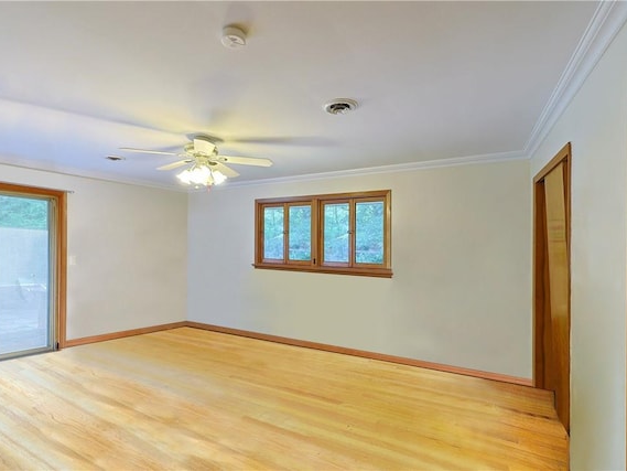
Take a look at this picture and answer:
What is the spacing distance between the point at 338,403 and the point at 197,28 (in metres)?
2.91

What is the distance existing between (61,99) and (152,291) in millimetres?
3828

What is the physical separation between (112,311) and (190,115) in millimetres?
3762

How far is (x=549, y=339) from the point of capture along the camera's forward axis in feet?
10.3

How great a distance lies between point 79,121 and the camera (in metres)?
2.80

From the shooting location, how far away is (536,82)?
2086 mm

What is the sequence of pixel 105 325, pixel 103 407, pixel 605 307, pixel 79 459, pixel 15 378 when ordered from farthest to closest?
pixel 105 325 → pixel 15 378 → pixel 103 407 → pixel 79 459 → pixel 605 307

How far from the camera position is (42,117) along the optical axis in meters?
2.71

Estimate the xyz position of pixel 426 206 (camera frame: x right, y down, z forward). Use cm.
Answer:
(131, -33, 412)

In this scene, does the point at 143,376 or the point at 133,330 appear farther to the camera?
the point at 133,330

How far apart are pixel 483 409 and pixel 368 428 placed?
3.52 feet

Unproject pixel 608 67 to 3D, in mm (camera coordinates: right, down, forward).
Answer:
(1299, -737, 1575)

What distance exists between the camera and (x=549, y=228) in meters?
3.02

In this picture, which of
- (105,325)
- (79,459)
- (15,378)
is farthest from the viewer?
(105,325)

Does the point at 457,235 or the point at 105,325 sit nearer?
the point at 457,235

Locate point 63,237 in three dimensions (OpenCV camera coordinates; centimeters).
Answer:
(-325, 3, 459)

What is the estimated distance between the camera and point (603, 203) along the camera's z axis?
1650 mm

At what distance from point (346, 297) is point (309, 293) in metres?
0.57

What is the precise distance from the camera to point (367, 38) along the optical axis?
1652mm

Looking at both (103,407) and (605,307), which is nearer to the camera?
(605,307)

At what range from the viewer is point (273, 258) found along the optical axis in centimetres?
527

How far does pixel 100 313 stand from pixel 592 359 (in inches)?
215

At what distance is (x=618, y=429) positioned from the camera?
142cm
